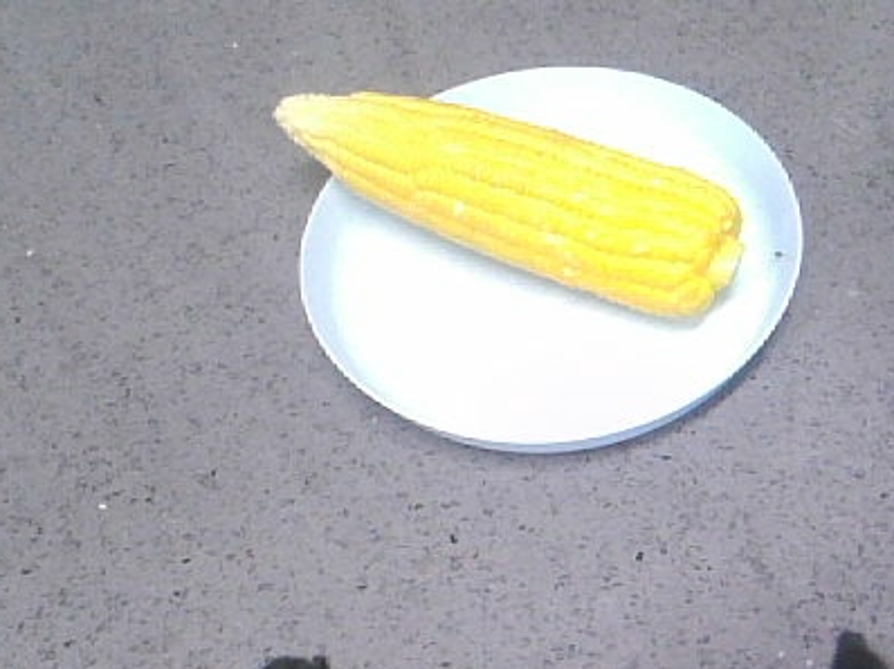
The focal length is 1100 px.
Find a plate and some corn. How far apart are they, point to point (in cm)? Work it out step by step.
Plate: at (517, 371), depth: about 39.0 cm
Corn: at (520, 200), depth: about 37.8 cm
Offset across the image: about 5.7 cm
Depth offset = 39.0 - 37.8 = 1.2 cm
Distance = sqrt(offset across the image^2 + depth offset^2) = sqrt(5.7^2 + 1.2^2) = 5.8 cm
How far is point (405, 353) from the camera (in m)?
0.396
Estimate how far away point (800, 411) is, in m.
0.378
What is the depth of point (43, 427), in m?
0.397
